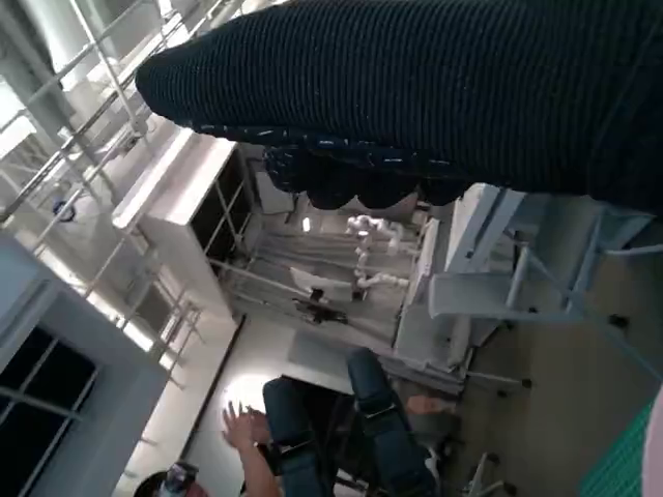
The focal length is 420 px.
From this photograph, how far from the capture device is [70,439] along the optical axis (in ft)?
9.98

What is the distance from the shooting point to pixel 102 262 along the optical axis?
2958 mm

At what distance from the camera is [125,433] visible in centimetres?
323.1

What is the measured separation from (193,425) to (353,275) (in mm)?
2131

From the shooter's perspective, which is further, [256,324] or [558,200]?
[256,324]

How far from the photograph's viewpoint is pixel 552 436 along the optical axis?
1.99 m

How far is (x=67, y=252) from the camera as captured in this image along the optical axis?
2670 mm

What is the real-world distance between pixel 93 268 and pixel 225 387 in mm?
1904

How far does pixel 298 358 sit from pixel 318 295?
40.07 inches

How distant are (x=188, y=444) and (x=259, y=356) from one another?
1.04m

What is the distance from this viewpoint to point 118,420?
313.3cm

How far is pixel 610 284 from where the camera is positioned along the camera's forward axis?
6.063 ft

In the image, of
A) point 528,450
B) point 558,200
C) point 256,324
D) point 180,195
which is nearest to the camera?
point 558,200

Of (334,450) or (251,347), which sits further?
(251,347)

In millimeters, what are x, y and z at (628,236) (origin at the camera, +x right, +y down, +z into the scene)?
(1239, -43, 1724)

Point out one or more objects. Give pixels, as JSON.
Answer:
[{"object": "glove", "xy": [435, 94]}]

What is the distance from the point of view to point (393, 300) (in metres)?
4.22

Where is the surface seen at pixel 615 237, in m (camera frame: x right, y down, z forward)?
(1.206, -0.039, 1.751)
